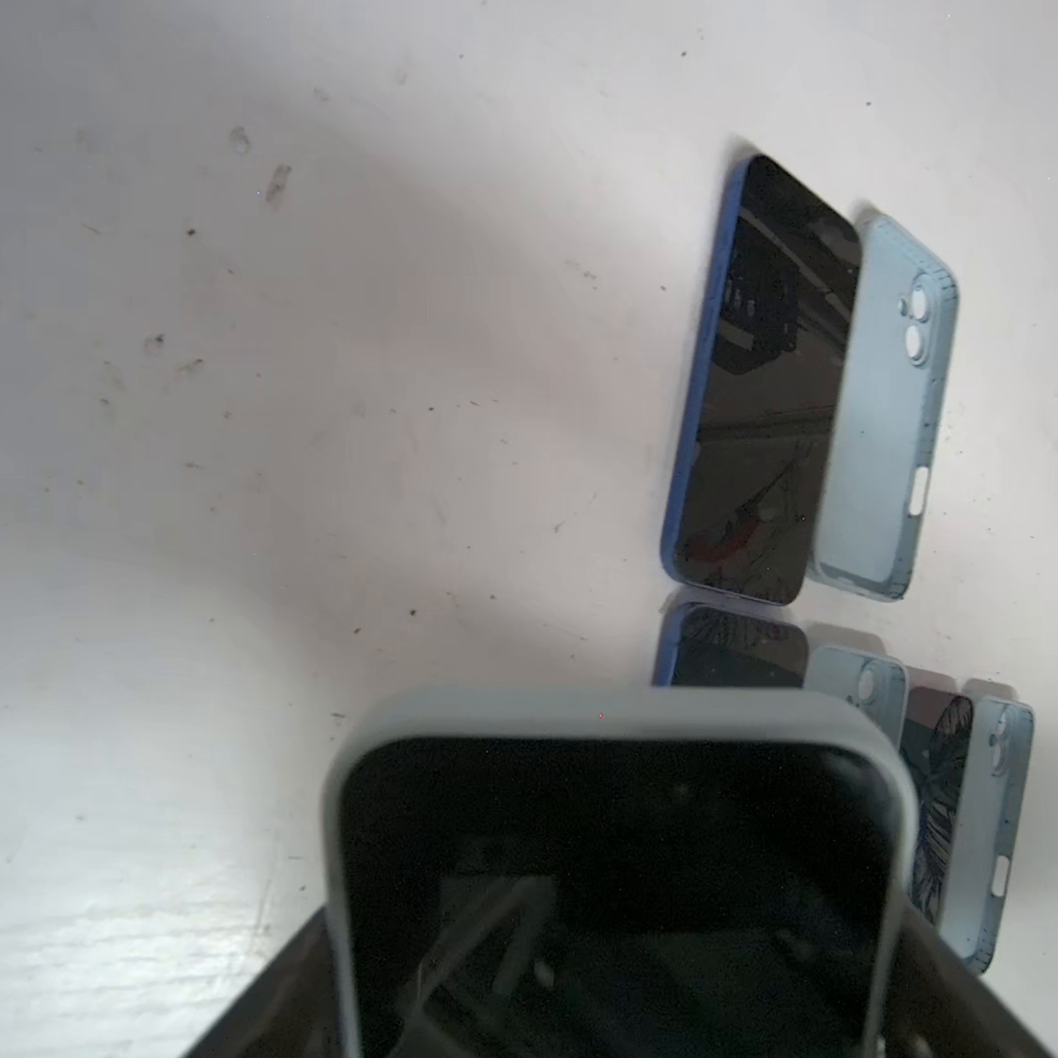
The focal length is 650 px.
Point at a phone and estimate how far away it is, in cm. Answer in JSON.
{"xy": [788, 246], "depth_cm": 24.5}
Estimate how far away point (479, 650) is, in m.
0.190
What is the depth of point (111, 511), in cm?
13.9
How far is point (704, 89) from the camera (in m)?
0.227
